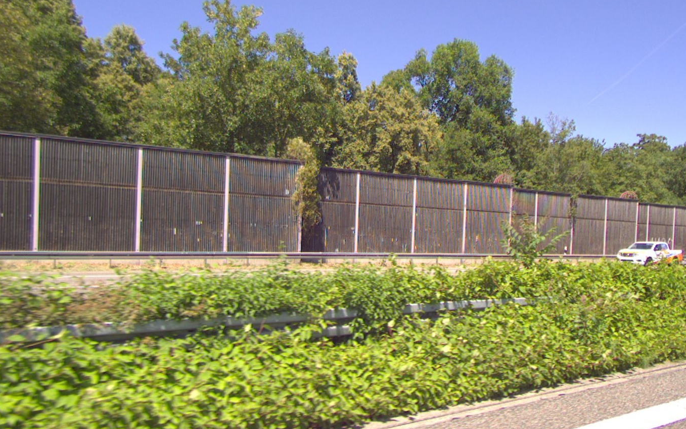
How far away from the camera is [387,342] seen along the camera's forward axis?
5.03 metres

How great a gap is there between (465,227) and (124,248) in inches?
826

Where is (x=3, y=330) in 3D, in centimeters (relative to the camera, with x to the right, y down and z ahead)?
(-258, 85, 381)

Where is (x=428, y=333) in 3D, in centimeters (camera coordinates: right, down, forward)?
(101, 135, 579)

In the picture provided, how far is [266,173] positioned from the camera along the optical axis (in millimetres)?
25971

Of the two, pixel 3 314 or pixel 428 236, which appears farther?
pixel 428 236

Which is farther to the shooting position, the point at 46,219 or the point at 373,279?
the point at 46,219

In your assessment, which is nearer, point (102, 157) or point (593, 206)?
point (102, 157)

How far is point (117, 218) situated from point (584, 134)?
235 ft

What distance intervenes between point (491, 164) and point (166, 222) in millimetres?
35918

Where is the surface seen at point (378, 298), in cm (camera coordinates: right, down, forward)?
(41, 91, 557)

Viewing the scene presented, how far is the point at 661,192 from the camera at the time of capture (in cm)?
5346

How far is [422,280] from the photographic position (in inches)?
243

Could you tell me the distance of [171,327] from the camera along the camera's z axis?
4.57 m

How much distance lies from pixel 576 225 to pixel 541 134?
1675cm

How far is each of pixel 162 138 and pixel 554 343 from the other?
26931mm

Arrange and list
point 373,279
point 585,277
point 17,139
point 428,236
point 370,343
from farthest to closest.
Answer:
1. point 428,236
2. point 17,139
3. point 585,277
4. point 373,279
5. point 370,343

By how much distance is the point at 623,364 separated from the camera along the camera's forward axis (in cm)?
604

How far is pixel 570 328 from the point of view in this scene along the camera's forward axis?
243 inches

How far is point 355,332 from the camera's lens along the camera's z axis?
5.46 metres

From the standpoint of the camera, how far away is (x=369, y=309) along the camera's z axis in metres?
5.53

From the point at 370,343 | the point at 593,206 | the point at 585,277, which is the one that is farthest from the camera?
the point at 593,206

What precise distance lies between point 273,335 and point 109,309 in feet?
4.67
